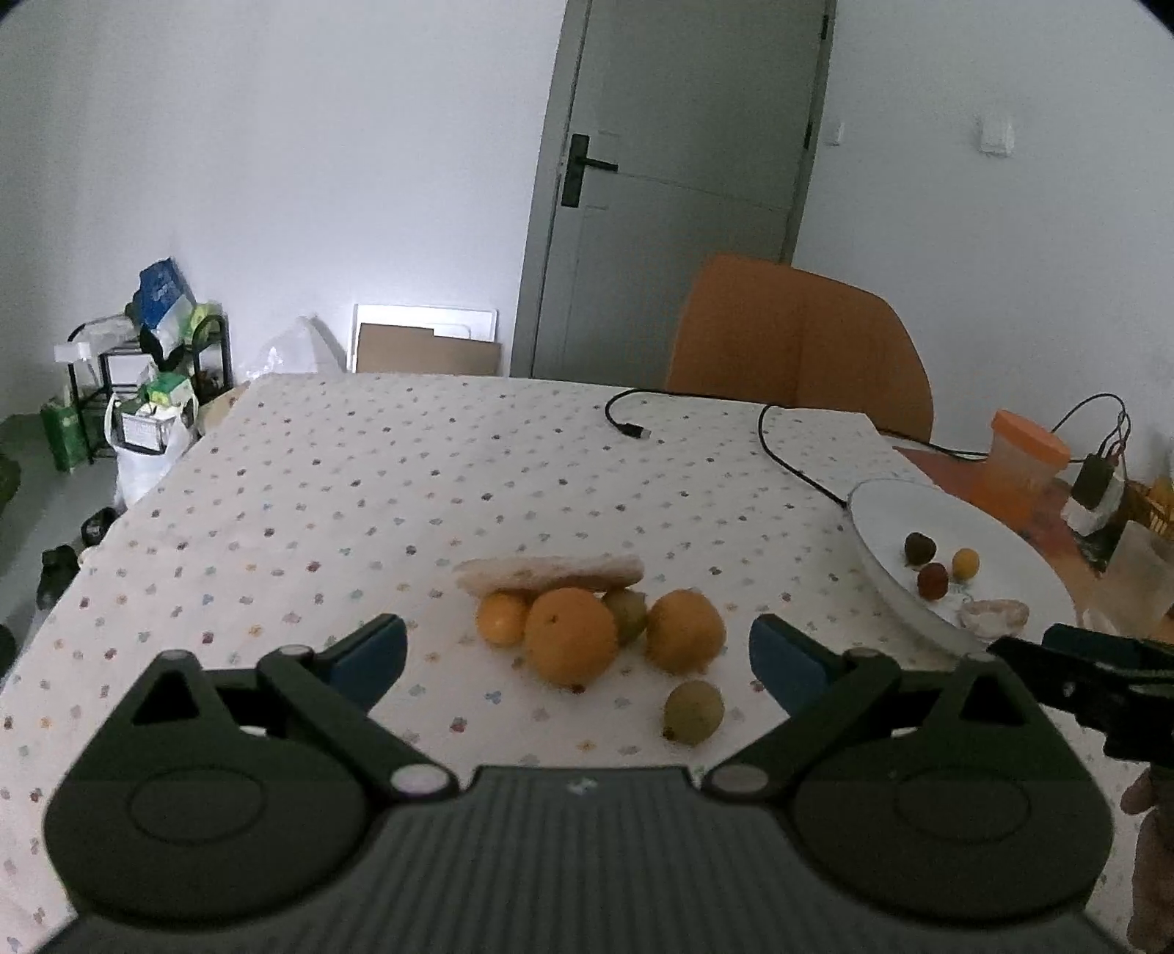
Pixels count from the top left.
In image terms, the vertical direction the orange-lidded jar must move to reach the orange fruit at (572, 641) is down.
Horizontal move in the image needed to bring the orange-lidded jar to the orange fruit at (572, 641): left.
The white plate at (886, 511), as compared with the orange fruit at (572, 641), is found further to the right in the image.
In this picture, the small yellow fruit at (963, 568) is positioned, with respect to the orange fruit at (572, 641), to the right.
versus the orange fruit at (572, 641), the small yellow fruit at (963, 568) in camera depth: farther
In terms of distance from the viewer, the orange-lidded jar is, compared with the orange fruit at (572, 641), farther.
